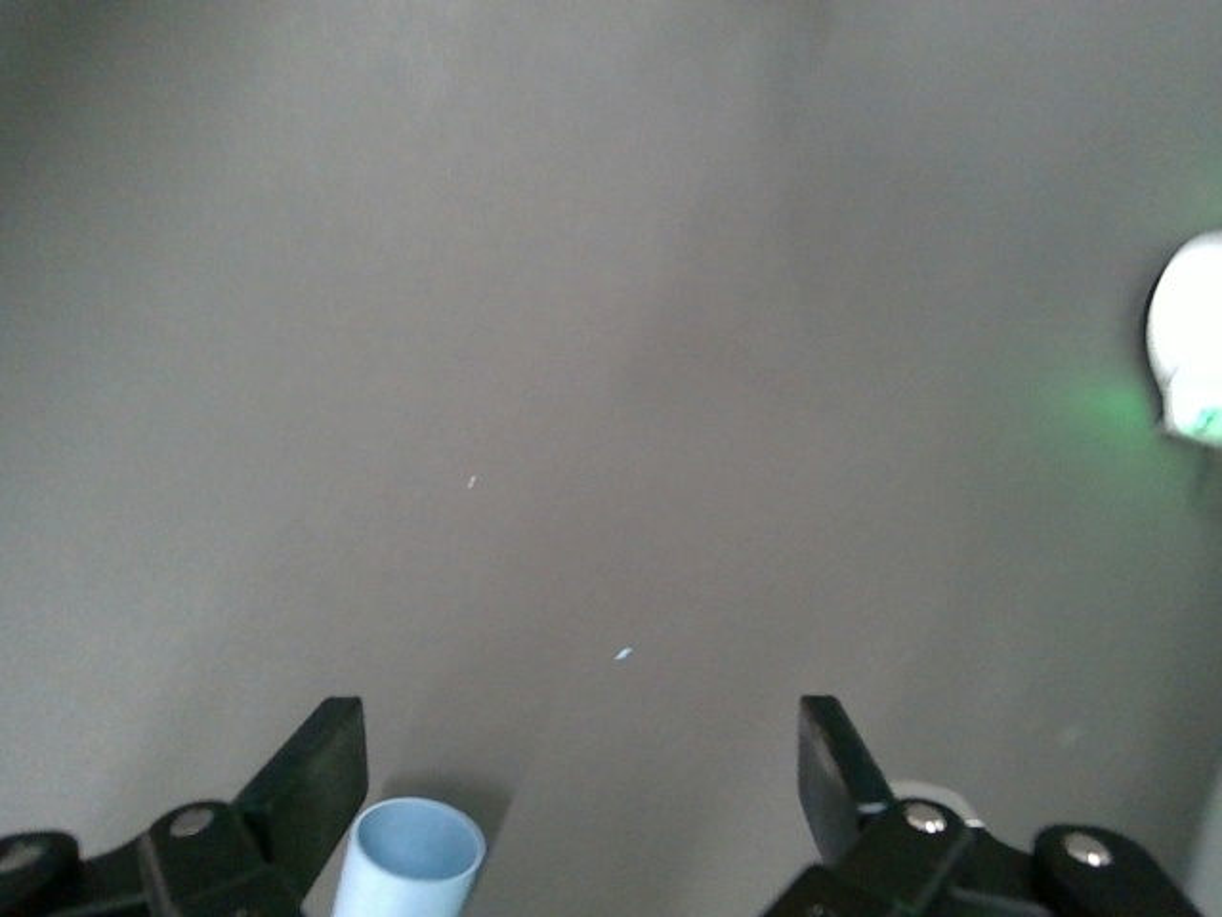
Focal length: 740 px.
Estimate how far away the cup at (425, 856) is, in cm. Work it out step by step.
Actual size: about 7.9 cm
Edge pixels: (346, 856), (484, 856)
Size in the image = 484 - 346 = 138 px
Depth = focal length * actual size / size in the image = 740 * 7.9 / 138 = 42.4 cm
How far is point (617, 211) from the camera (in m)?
0.496
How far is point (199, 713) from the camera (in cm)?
44.1
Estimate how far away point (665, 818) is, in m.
0.519
